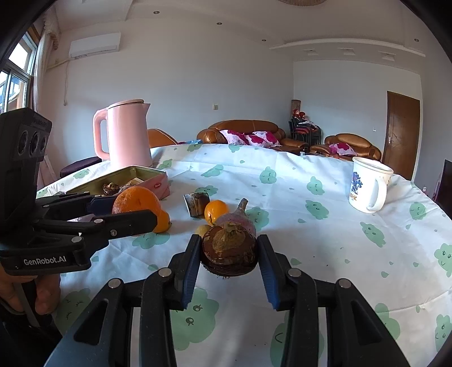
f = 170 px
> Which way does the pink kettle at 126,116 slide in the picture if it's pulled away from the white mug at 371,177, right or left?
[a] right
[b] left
[b] left
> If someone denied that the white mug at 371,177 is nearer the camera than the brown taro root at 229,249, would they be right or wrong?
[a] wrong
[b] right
[b] right
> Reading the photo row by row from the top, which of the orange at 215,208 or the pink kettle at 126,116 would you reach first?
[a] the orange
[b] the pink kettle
[b] the pink kettle
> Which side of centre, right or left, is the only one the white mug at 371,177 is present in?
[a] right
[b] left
[a] right
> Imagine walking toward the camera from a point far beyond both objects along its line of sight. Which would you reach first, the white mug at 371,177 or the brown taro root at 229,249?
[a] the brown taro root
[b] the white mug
[b] the white mug
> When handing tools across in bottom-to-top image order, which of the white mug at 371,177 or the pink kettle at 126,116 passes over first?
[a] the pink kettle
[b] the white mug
[b] the white mug
